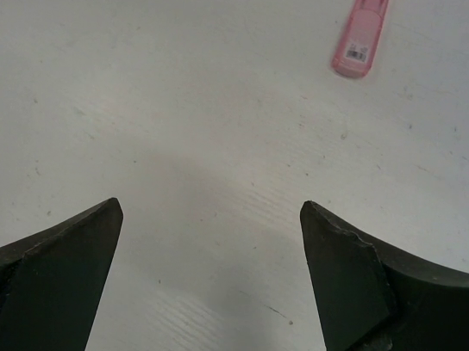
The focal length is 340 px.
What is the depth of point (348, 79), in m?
0.248
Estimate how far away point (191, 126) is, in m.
0.249
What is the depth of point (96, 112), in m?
0.256
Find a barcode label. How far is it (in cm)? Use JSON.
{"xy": [357, 52], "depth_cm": 23.8}
